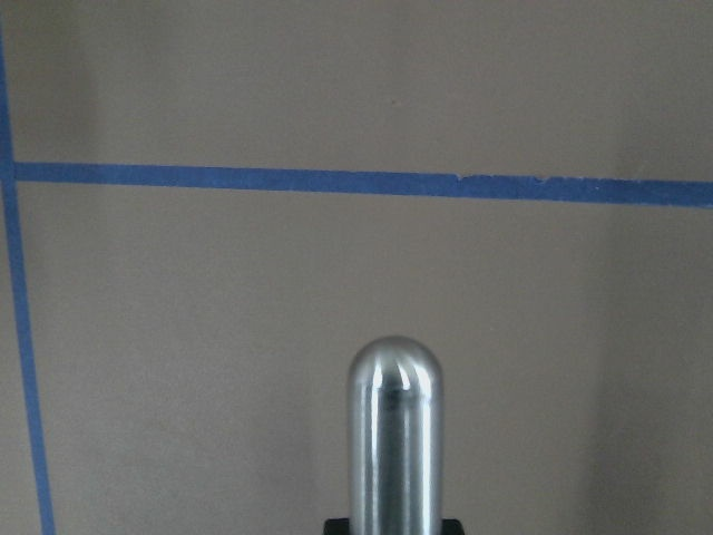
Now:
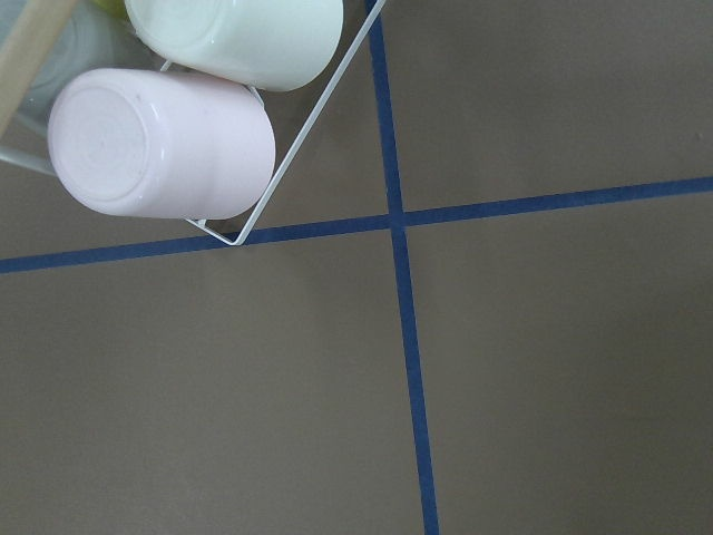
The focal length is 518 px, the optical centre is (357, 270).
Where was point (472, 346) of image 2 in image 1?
[88, 344]
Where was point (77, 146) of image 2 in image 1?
out of view
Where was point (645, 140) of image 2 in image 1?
[315, 103]
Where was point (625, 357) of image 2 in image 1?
[261, 398]
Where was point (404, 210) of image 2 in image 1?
[15, 159]
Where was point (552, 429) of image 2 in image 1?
[171, 460]
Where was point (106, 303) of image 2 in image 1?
out of view
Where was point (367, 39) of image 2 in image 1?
out of view
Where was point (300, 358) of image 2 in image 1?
out of view
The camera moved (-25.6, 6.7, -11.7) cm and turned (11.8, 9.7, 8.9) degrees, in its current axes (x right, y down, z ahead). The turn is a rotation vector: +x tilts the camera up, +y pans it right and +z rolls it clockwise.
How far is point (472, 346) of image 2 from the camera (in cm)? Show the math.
In image 1: (88, 344)
Lens distortion: small
Corrected for the turn = (88, 344) rotated by (-11.8, -9.7, -8.9) degrees = (-31, 531)
Disparity in x = -31 - 472 = -503 px
Pixels from centre = -31 - 357 = -388 px
Depth = (focal length · move right - pixels from centre · move ahead) / disparity = (518 · (-25.6) - (-388) · (-11.7)) / (-503) = (-13260.8 - 4539.6) / (-503) = -17800.4 / (-503) = 35.4 cm
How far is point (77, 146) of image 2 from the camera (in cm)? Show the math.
In image 1: out of view, so can't triangulate
Estimated depth ≈ 20.4 cm
